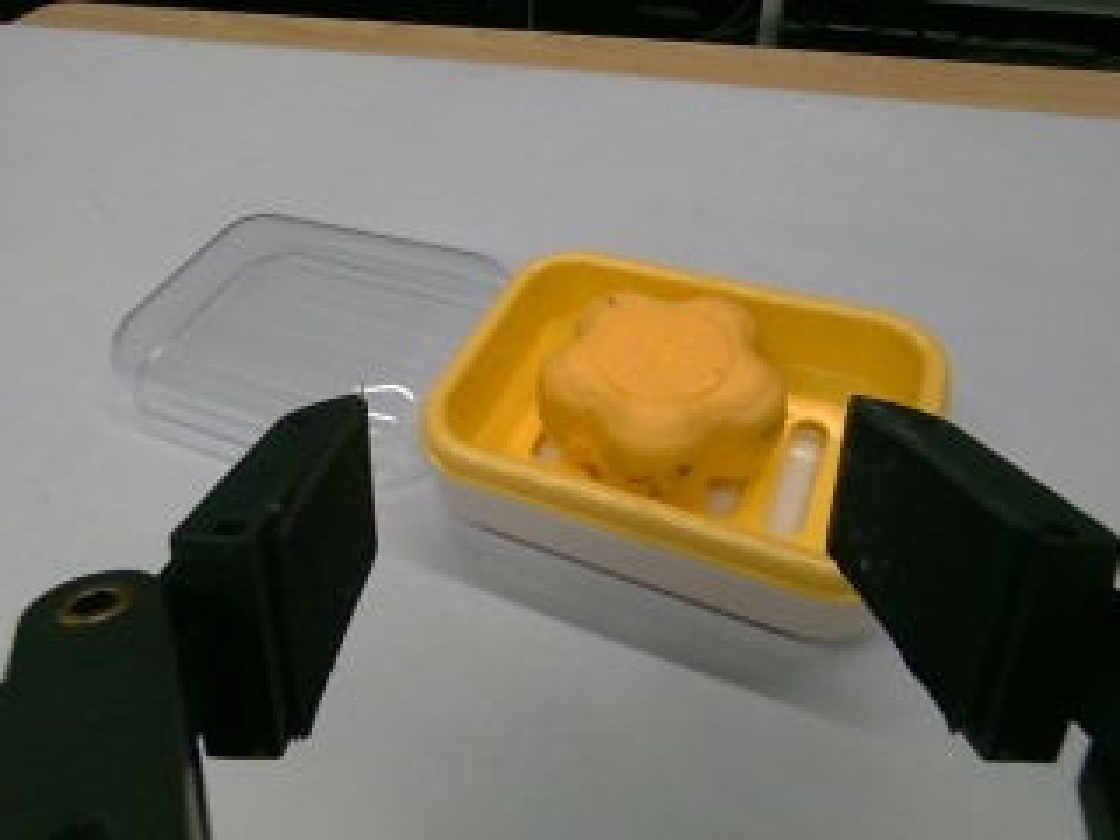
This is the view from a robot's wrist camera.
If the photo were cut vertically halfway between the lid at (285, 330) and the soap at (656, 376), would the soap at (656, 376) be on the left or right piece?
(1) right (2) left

(1) right

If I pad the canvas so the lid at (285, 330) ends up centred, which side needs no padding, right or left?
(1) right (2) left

(1) right

